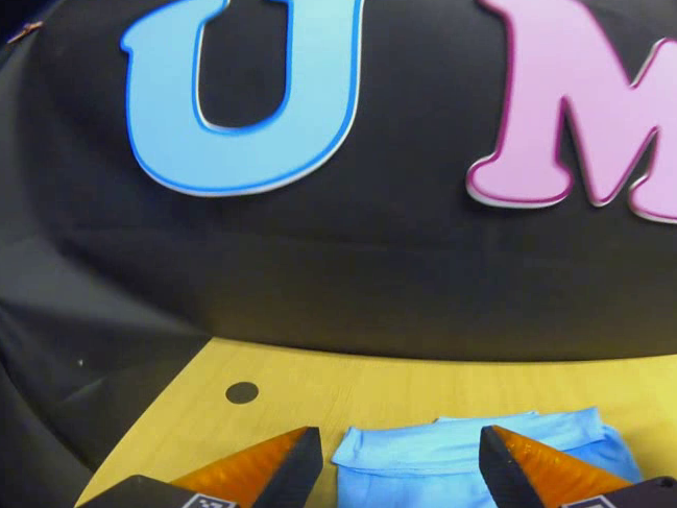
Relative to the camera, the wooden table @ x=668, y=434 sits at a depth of 0.242 meters.
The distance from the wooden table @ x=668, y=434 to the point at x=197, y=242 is 0.775 meters.
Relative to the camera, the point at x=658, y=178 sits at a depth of 0.244 meters.
